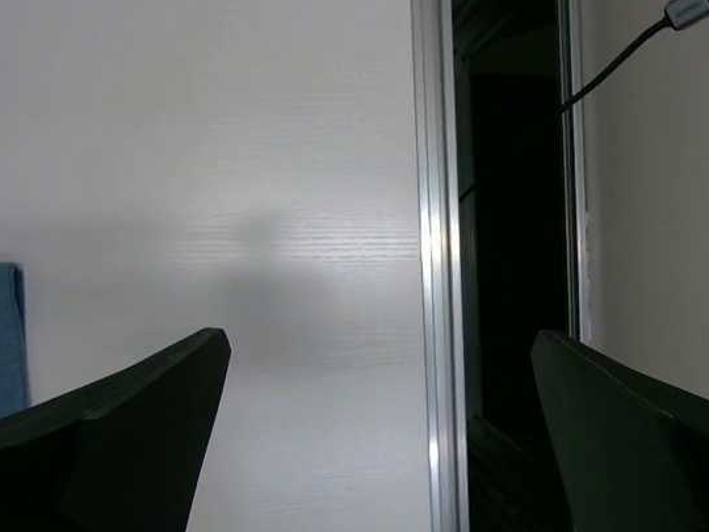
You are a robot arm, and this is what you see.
<question>dist the metal rail near (431, 275) to the spot at (267, 133), in cm? Return JSON.</question>
<answer>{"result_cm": 18.2}</answer>
<question>dist the spot at (9, 423) to the spot at (683, 326), in cm? Return JSON.</question>
<answer>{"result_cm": 49.9}</answer>
<question>dist the spot at (410, 153) to the spot at (160, 146), in cm? Return JSON.</question>
<answer>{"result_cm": 19.8}</answer>
